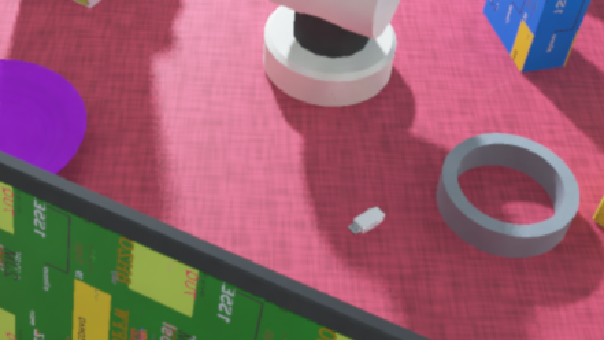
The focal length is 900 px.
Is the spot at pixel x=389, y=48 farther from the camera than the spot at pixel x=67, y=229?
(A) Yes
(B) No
(A) Yes
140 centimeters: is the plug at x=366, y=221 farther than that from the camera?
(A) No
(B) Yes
(A) No
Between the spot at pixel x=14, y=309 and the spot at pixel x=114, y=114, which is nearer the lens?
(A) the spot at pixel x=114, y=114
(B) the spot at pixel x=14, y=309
(B) the spot at pixel x=14, y=309
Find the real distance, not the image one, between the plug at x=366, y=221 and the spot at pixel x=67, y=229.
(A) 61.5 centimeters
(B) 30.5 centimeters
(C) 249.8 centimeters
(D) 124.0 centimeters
(B) 30.5 centimeters
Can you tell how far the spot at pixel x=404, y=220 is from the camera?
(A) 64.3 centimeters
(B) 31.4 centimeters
(A) 64.3 centimeters
